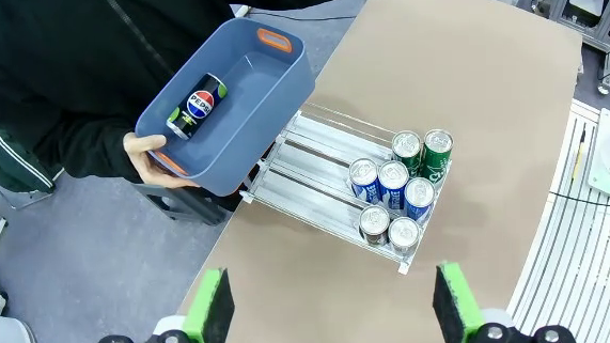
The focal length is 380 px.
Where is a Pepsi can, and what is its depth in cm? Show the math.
Location: (188, 118)
Opposite edges: (174, 133), (218, 80)
Size in the image = sqrt((218 - 174)^2 + (133 - 80)^2) = 69 px
Physical size: about 11.8 cm
Distance = focal length * physical size / size in the image = 380 * 11.8 / 69 = 65.0 cm
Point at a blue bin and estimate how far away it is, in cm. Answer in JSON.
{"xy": [260, 60], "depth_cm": 69.7}
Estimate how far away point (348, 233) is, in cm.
75.3
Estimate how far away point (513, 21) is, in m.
0.91
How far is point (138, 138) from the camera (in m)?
0.57
